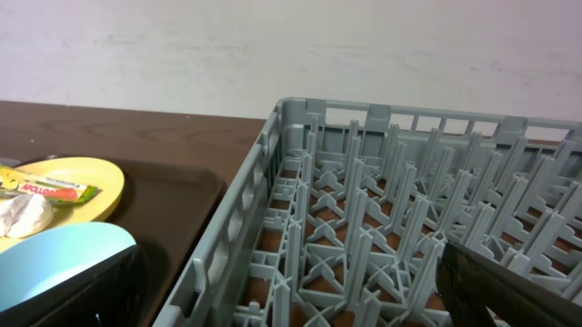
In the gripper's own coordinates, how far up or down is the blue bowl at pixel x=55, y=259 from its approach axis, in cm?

down by 12

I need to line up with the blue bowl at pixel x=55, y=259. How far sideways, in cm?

left by 21

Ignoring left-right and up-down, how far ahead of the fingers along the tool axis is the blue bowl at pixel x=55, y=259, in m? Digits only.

0.13

